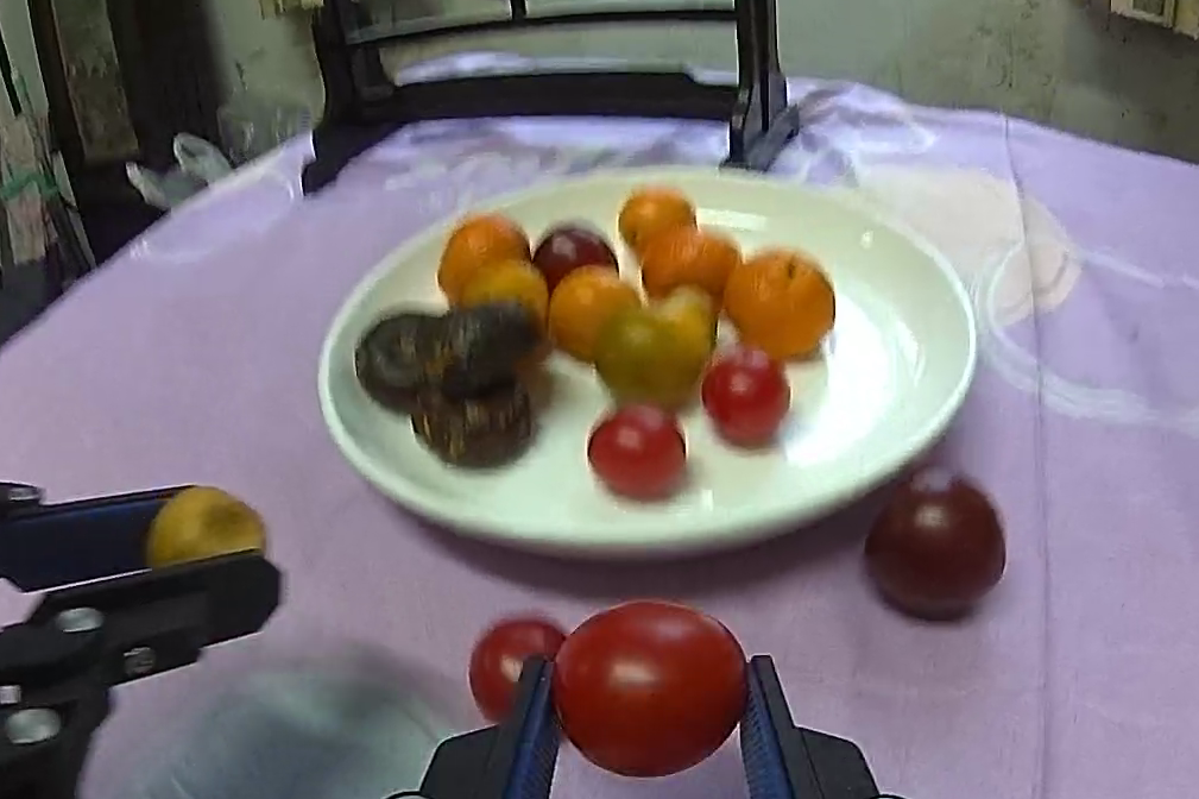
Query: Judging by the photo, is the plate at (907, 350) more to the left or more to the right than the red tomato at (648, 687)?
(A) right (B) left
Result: A
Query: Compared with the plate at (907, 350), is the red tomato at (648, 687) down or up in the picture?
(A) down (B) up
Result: A
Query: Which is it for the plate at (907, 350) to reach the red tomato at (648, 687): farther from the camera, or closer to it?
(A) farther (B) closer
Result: B
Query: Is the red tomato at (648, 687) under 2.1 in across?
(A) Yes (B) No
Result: A
